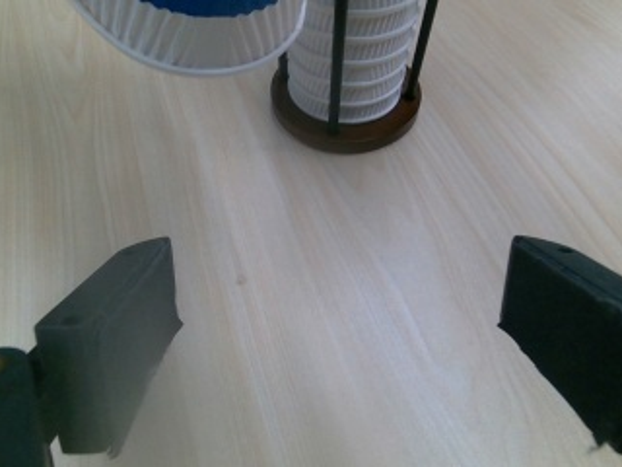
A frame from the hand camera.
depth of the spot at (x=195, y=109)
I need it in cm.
roughly 31.0 centimetres
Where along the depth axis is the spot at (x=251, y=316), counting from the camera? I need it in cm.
roughly 22.7 centimetres
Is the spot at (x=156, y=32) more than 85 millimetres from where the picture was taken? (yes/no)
yes
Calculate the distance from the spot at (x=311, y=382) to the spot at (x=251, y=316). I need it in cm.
roughly 4.7 centimetres
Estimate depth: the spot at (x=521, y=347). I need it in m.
roughly 0.092 metres
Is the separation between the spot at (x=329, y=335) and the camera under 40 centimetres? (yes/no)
yes
